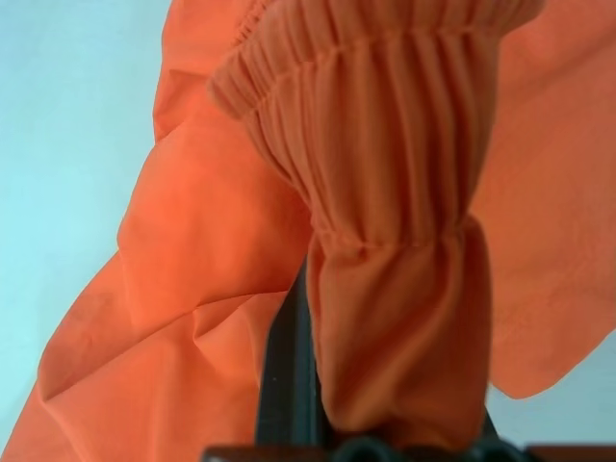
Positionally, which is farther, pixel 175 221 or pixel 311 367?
pixel 175 221

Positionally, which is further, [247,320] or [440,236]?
[247,320]

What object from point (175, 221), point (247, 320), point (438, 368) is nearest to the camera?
point (438, 368)

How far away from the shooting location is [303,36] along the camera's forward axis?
2.40 inches

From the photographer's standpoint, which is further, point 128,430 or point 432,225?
point 128,430

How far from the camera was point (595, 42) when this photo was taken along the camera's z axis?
0.388 feet

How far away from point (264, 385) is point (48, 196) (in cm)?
18.1

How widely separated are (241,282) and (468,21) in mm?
83

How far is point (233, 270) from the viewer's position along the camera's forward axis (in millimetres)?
111

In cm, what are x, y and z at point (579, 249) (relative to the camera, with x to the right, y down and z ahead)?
(9.0, 0.6, 12.2)

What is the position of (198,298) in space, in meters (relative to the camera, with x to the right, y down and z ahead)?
(-0.032, 0.020, 0.114)

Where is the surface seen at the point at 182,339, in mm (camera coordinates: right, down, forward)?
(-34, 30, 106)

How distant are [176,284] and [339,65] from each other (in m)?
0.08

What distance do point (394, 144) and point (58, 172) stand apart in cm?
18.9

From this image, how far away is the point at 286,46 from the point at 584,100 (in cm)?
11.0

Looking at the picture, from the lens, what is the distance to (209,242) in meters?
0.11

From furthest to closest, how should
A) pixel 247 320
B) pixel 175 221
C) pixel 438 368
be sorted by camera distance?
1. pixel 175 221
2. pixel 247 320
3. pixel 438 368

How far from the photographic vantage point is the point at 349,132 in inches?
2.46

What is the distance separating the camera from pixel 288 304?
0.232 ft

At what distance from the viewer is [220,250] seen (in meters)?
0.11

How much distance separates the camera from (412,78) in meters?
0.06

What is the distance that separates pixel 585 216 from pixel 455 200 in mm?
88

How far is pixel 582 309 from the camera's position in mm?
124
